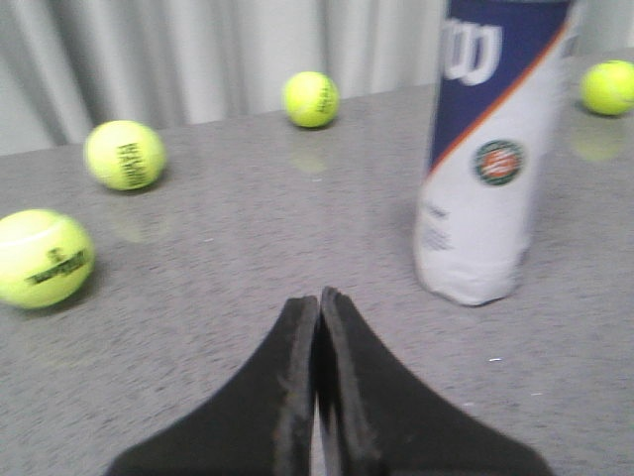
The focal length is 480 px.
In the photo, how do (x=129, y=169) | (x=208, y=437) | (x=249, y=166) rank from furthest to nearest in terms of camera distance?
(x=249, y=166) → (x=129, y=169) → (x=208, y=437)

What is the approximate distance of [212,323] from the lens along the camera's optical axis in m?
0.336

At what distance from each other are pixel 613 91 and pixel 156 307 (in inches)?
22.34

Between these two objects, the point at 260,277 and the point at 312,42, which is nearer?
the point at 260,277

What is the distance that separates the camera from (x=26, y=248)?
31.6cm

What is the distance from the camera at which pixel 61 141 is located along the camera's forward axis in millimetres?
585

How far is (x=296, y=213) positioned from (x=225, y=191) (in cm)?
8.3

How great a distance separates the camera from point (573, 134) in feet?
1.858

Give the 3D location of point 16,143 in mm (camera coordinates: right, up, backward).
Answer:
(-343, 83, -558)

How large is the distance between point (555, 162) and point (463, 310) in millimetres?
263

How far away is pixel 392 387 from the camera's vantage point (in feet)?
0.251

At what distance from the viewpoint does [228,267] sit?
38.5 centimetres

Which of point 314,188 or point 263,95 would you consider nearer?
point 314,188

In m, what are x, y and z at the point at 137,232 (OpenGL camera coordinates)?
(-0.159, -0.015, -0.428)

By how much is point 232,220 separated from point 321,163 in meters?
0.136

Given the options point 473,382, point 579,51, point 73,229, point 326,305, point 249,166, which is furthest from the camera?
point 579,51

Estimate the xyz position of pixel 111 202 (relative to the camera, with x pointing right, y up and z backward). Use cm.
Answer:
(-19.8, 1.3, -46.9)

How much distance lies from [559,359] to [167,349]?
24.7 centimetres

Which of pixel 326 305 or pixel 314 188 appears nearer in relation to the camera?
pixel 326 305

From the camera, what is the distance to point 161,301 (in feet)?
1.163

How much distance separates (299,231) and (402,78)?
0.388 meters

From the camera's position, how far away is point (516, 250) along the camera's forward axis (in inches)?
12.22

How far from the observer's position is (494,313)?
33.3 cm
